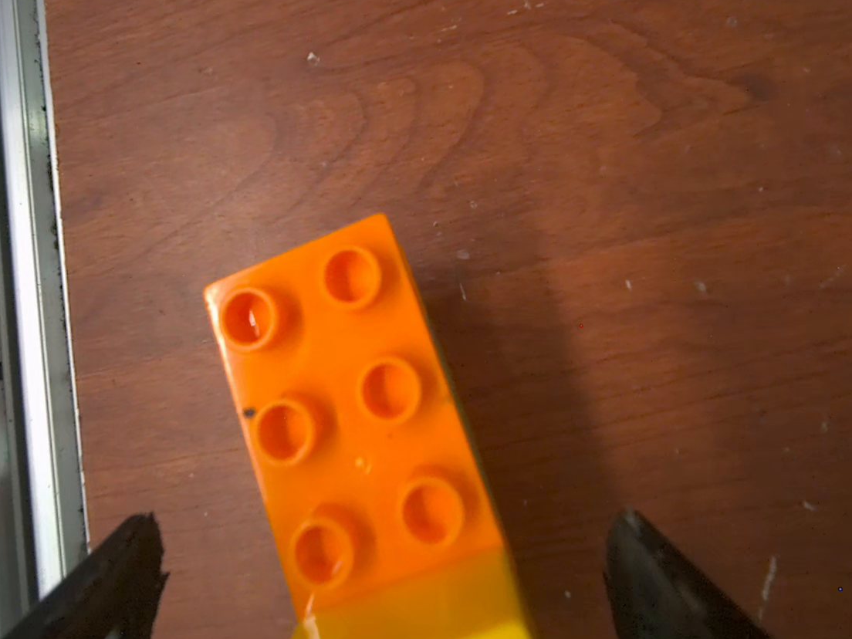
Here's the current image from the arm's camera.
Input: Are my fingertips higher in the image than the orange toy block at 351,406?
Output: No.
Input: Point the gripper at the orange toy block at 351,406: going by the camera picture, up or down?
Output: Should be up.
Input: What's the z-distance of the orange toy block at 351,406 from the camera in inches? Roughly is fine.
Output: Roughly 3 inches from the viewpoint.
